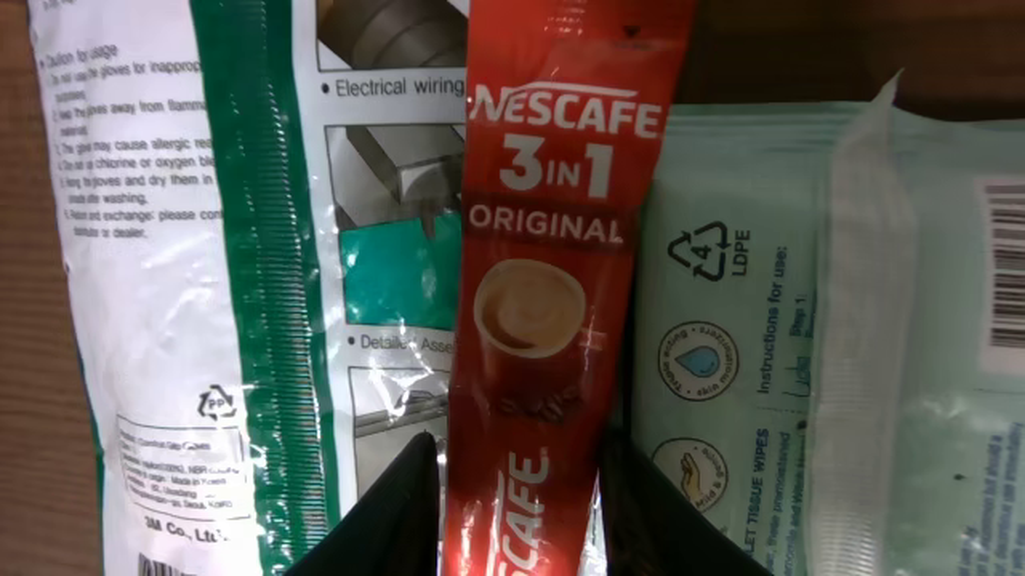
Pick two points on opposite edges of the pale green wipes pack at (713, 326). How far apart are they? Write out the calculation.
Physical span ~ 2.6 cm
Edges: (637, 317), (810, 338)
Apparent span = sqrt((810 - 637)**2 + (338 - 317)**2) = 174 px
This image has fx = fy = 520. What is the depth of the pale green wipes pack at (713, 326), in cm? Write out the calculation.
Depth = focal length * physical span / apparent span = 520 * 2.6 / 174 = 7.8 cm
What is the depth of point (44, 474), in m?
0.146
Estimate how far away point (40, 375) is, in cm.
13.9
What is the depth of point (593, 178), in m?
0.077
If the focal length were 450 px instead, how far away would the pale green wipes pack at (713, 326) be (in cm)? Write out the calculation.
Depth = focal length * physical span / apparent span = 450 * 2.6 / 174 = 6.7 cm
